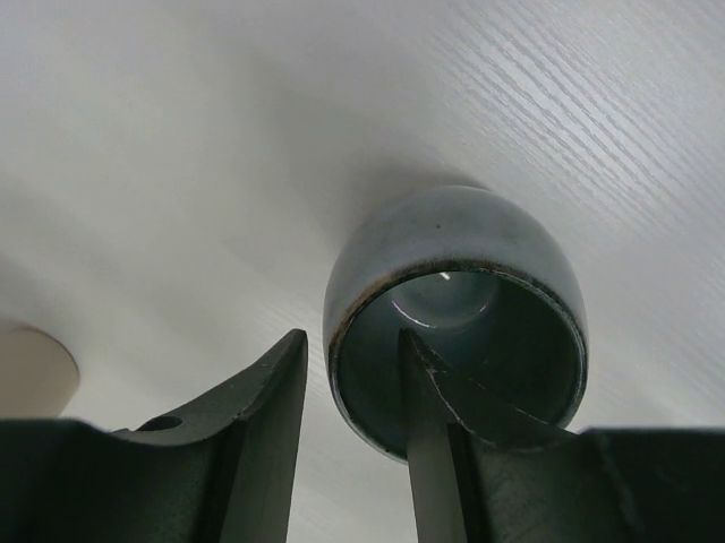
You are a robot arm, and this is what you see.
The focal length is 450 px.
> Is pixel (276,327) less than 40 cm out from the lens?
yes
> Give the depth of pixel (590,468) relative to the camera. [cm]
Maybe 3.4 cm.
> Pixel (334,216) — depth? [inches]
Somewhere near 8.3 in.
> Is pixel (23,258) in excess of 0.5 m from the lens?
no
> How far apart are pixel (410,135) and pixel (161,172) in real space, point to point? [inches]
approx 4.7 in
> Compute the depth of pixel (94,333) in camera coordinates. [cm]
Around 25.6 cm.
